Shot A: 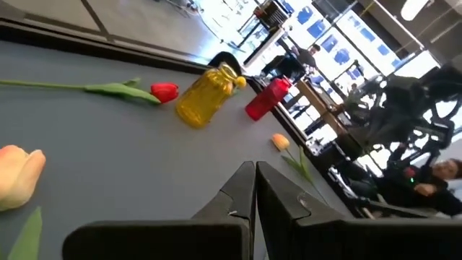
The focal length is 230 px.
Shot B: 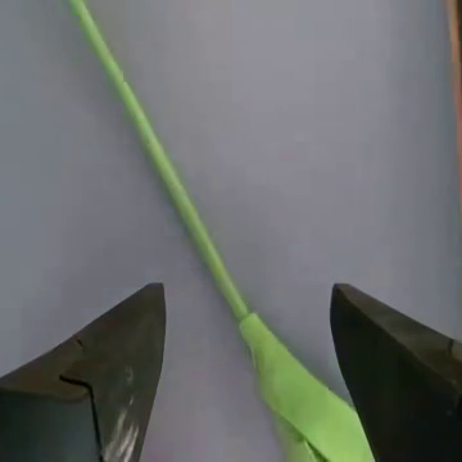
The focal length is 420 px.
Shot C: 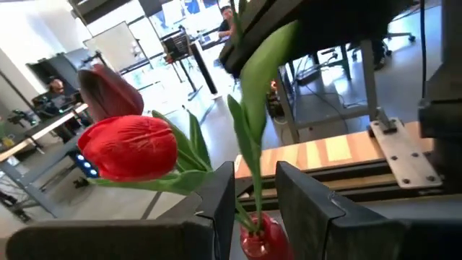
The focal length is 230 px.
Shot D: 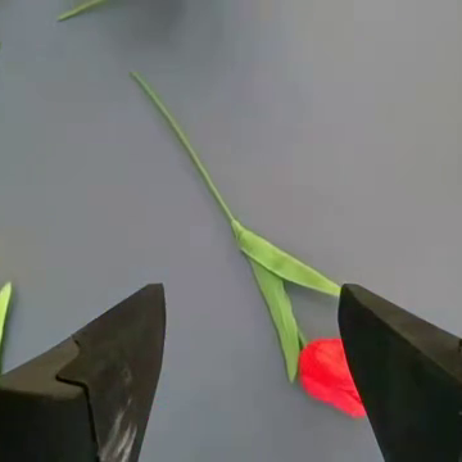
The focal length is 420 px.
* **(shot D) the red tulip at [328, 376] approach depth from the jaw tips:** 9 centimetres
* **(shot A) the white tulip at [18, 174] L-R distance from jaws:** 16 centimetres left
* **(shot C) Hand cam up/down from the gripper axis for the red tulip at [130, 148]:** Up
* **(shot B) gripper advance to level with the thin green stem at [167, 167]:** 3 centimetres
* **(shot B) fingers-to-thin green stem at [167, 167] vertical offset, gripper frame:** 3 centimetres up
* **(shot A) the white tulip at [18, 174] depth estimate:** 16 centimetres
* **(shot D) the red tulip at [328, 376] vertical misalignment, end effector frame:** 10 centimetres down
